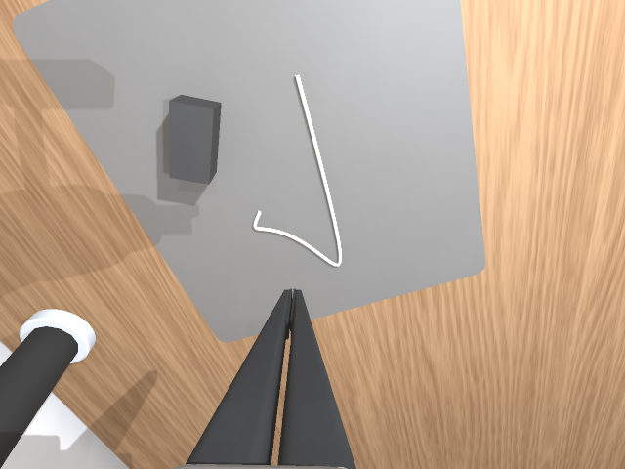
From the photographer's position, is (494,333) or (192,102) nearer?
(192,102)

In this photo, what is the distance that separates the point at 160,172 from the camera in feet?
1.263

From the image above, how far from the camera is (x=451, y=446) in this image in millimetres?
682

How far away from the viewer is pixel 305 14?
0.316m

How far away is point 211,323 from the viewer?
50.0 cm

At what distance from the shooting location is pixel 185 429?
0.624 m

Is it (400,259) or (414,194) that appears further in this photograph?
(400,259)

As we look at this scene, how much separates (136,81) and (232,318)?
0.316 m

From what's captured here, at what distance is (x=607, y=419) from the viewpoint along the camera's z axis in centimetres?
65.6

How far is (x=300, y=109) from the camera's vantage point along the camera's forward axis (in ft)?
1.172

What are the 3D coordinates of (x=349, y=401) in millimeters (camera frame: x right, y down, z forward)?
(63, 288, 600)

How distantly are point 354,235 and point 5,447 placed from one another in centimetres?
42.5

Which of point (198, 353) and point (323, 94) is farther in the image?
point (198, 353)

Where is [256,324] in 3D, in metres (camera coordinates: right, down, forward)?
(-0.081, 0.131, 0.504)

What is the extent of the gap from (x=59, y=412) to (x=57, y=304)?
0.783ft

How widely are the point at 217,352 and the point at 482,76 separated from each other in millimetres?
496

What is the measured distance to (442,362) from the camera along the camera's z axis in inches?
22.04

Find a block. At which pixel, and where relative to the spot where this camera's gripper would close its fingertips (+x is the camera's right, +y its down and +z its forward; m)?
[193,139], offset (-0.103, -0.124, 0.149)
